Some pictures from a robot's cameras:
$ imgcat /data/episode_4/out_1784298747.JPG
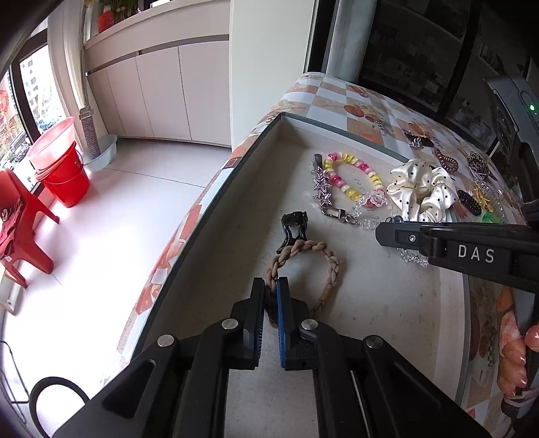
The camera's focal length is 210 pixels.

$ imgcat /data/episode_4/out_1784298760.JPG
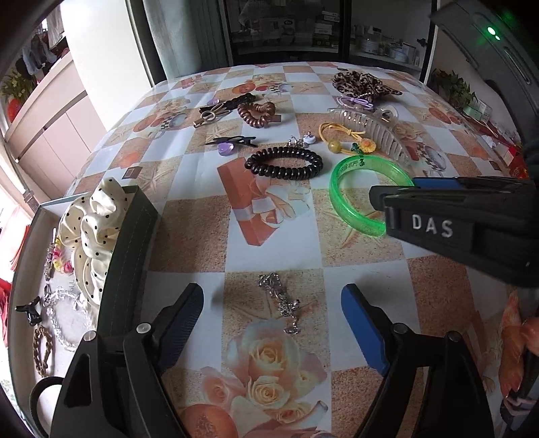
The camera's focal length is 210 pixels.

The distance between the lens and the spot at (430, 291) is 11 centimeters.
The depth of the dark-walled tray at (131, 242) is 12 centimeters.
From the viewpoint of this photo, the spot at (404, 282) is 12 centimeters away.
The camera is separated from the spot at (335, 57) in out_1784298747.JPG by 43 centimeters.
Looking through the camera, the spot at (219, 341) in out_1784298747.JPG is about 7 centimeters away.
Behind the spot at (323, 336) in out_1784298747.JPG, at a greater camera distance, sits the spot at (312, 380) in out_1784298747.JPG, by 3 centimeters.
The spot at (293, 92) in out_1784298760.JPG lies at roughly 27 centimeters from the camera.
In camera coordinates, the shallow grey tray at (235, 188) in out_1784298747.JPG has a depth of 15 centimeters.
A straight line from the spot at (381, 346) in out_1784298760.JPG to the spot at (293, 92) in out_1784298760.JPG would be 33 centimeters long.
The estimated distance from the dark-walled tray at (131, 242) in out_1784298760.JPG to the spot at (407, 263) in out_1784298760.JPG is 20 centimeters.
